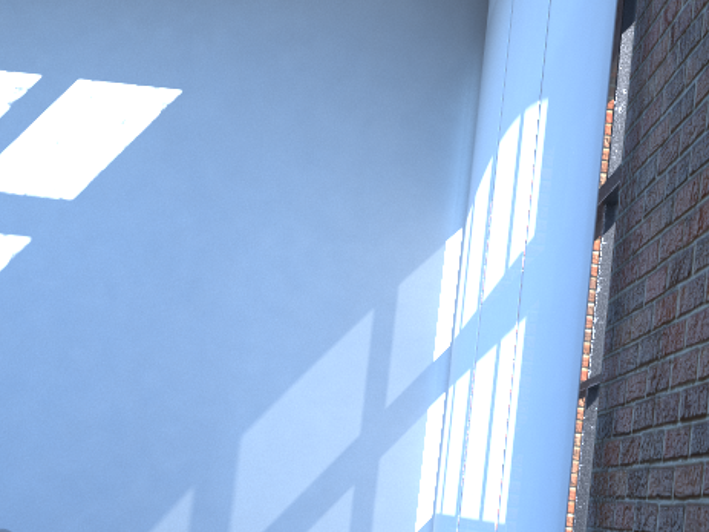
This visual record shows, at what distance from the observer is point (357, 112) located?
709 centimetres

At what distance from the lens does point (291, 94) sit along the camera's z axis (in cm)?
710

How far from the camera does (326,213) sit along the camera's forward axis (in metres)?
6.99

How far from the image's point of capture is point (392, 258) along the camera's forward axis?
6.96 m

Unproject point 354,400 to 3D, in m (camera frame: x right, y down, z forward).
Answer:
(0.00, 0.68, 6.84)

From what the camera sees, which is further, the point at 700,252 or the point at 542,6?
the point at 542,6

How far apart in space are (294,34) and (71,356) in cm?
202

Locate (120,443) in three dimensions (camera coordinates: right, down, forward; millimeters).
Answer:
(-1185, 897, 6780)

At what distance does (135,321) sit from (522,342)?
326 cm

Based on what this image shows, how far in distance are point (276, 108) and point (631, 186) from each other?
417 centimetres

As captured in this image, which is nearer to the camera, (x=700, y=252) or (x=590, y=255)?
(x=700, y=252)

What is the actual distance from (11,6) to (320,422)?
106 inches

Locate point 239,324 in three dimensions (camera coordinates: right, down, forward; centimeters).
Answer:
(-59, 30, 689)

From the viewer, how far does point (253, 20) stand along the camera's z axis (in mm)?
7163

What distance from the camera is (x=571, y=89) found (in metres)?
3.68

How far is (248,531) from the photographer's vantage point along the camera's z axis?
672 cm

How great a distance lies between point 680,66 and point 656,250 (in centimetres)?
36

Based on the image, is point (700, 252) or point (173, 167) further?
point (173, 167)

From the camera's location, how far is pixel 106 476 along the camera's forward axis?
675cm

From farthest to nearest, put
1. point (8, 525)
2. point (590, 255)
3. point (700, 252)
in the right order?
point (8, 525), point (590, 255), point (700, 252)

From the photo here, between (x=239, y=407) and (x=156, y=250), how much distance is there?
91 cm

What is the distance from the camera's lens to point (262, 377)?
22.5 feet

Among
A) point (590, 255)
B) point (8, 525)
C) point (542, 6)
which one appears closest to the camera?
point (590, 255)
